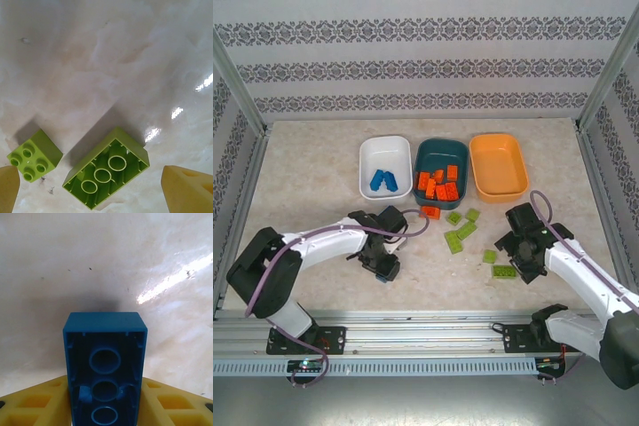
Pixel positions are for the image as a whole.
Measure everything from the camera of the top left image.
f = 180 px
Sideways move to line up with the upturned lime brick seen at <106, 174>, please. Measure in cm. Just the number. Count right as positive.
+1.3
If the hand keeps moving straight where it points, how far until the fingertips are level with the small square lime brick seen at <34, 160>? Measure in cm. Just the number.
3.9
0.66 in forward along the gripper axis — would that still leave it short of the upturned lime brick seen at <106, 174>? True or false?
True
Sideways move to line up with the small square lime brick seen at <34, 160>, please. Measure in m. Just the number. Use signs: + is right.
-0.044
